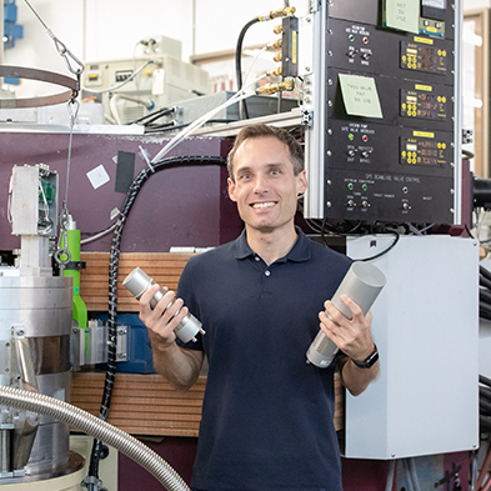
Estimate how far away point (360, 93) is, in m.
2.121
